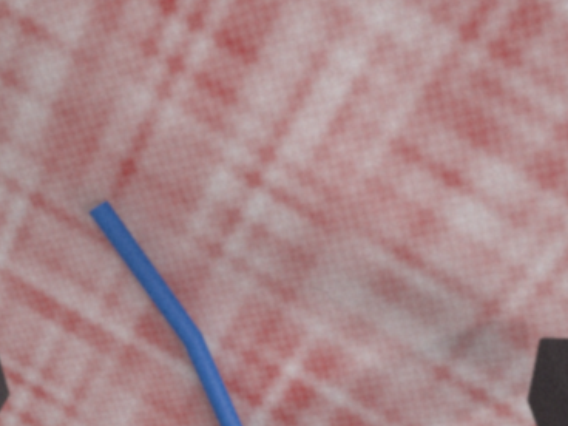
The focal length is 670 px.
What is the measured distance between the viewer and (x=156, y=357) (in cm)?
13.8

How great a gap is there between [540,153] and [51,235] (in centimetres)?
9.3

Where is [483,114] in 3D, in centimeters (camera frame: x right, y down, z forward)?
(3.3, -1.6, 10.9)

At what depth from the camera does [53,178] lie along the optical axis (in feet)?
0.432

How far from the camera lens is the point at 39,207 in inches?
5.28

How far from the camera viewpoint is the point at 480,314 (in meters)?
0.119

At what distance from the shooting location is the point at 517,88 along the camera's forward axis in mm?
107

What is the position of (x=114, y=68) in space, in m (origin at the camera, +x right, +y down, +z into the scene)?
(-0.030, -0.025, 0.122)

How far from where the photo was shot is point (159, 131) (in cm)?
12.4

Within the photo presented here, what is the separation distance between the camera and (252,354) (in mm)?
132

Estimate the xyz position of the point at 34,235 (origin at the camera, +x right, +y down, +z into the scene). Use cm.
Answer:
(-4.9, 0.4, 13.6)

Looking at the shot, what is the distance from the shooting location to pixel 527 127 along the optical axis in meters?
0.108

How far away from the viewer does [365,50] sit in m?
0.111
